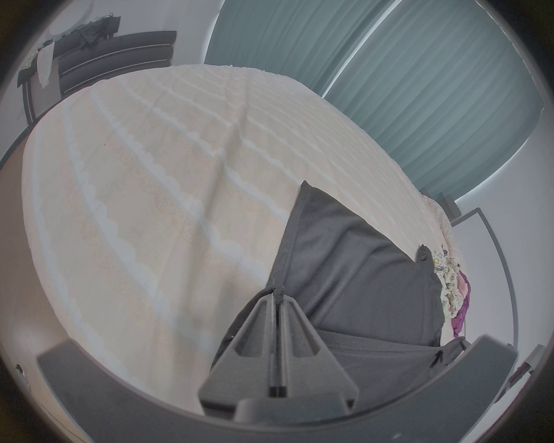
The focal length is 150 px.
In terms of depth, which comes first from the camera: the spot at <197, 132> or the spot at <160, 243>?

The spot at <160, 243>.

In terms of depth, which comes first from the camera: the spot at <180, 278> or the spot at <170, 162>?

The spot at <180, 278>.

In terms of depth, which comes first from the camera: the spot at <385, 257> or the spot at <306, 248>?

The spot at <306, 248>.

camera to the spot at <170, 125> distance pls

176mm.

